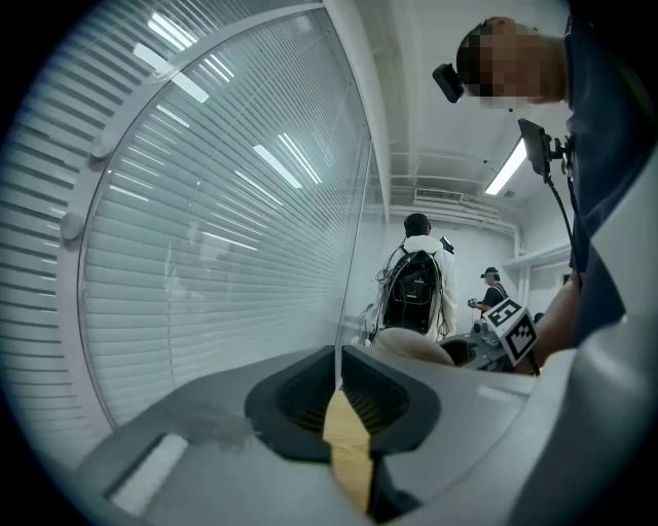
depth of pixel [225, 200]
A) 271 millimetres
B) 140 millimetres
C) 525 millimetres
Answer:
A) 271 millimetres
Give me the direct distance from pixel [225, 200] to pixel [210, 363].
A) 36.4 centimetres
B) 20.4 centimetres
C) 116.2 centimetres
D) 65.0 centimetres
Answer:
A) 36.4 centimetres
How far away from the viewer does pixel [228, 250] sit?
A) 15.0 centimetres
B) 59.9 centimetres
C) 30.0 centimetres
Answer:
C) 30.0 centimetres
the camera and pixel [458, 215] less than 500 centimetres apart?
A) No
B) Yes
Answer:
B) Yes
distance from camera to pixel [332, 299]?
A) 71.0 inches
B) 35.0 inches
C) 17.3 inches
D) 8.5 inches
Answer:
B) 35.0 inches
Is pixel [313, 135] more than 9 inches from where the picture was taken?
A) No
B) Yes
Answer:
B) Yes
